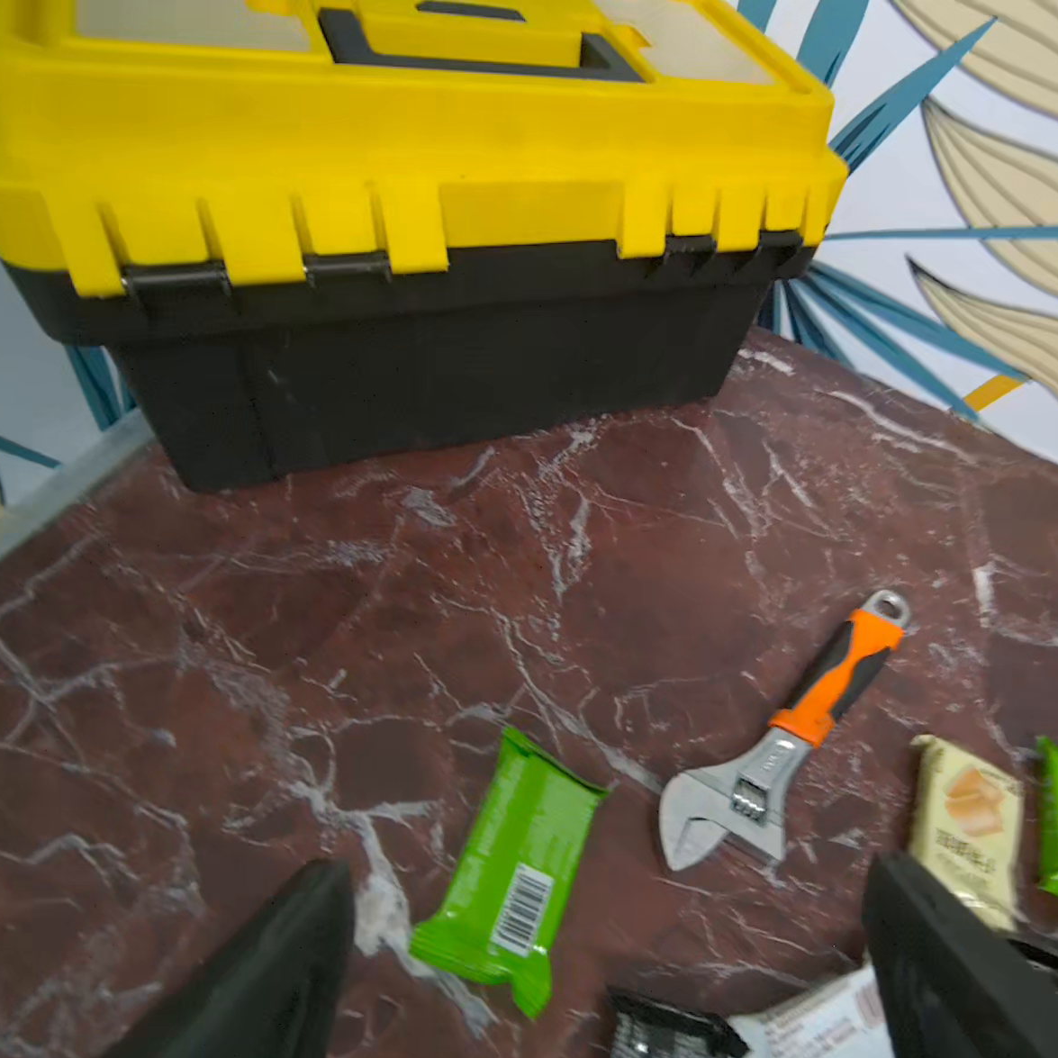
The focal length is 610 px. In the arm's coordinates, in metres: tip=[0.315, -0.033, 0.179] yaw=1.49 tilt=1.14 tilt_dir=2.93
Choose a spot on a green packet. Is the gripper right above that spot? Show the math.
Green packet: pixel (512, 881)
Spot straight below the gripper: (489, 968)
Offset right in the image ≈ 0.006 m
Offset up in the image ≈ 0.027 m
Image right, in the arm's axes = (cos(yaw), sin(yaw)) = (cos(1.49), sin(1.49)) = (0.081, 0.997)
Image up, in the arm's axes = (-sin(yaw), cos(yaw)) = (-0.997, 0.081)
Move = offset right × image right + offset up × image up = 0.006 × (0.081, 0.997) + 0.027 × (-0.997, 0.081) = (-0.026, 0.008) m
New position = tip + move = (0.315, -0.033) + (-0.026, 0.008) = (0.289, -0.025) m
Distance to move = √((-0.026)² + 0.008²) = 0.027 m
Lined up (within 0.02 m)? 0.027 ≥ 0.02, so no
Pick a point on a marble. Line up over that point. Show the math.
Marble: pixel (401, 608)
Spot straight below the gripper: (489, 968)
Offset right in the image ≈ -0.057 m
Offset up in the image ≈ 0.139 m
Image right, in the arm's axes = (cos(yaw), sin(yaw)) = (cos(1.49), sin(1.49)) = (0.081, 0.997)
Image up, in the arm's axes = (-sin(yaw), cos(yaw)) = (-0.997, 0.081)
Move = offset right × image right + offset up × image up = -0.057 × (0.081, 0.997) + 0.139 × (-0.997, 0.081) = (-0.143, -0.046) m
New position = tip + move = (0.315, -0.033) + (-0.143, -0.046) = (0.172, -0.079) m
Distance to move = √((-0.143)² + (-0.046)²) = 0.150 m
Lined up before the move (within 0.02 m)? 0.150 ≥ 0.02, so no
